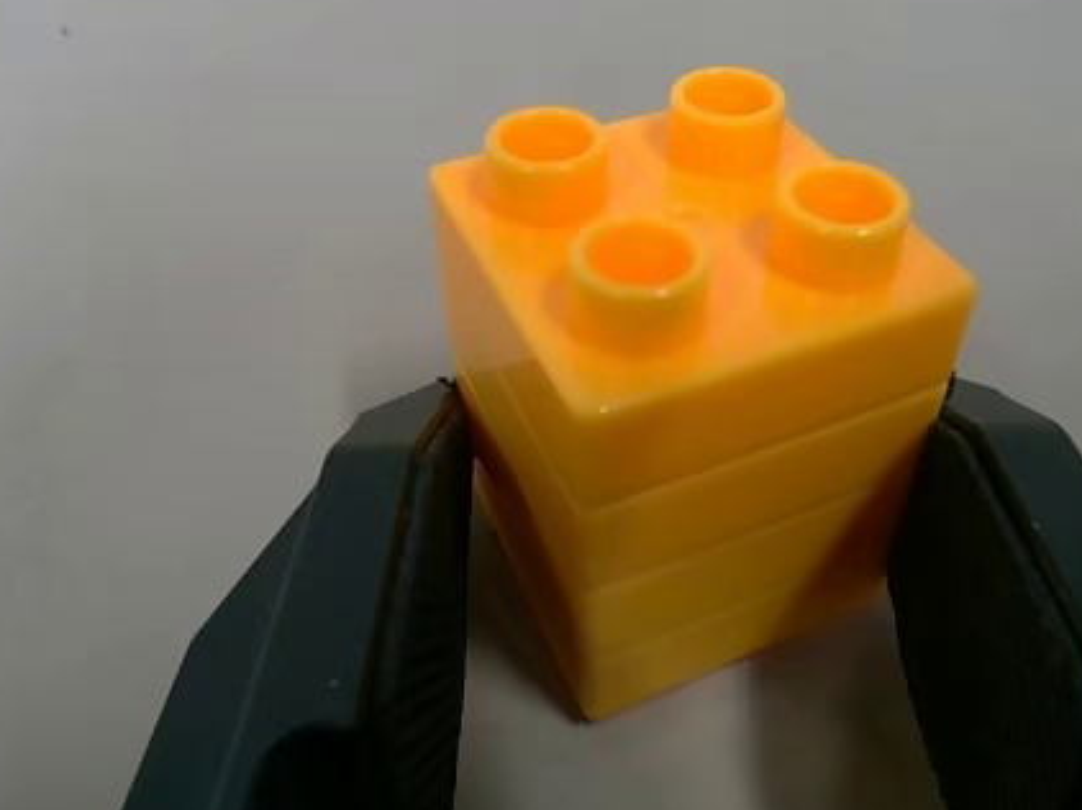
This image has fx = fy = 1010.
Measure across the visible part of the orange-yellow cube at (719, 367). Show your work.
True span ≈ 4.9 cm
Endpoints: (662, 112), (780, 640)
Span in pixels = √((780 − 662)² + (640 − 112)²) = 541 px
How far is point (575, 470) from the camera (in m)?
0.070
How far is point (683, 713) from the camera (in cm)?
8.7
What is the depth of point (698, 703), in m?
0.088
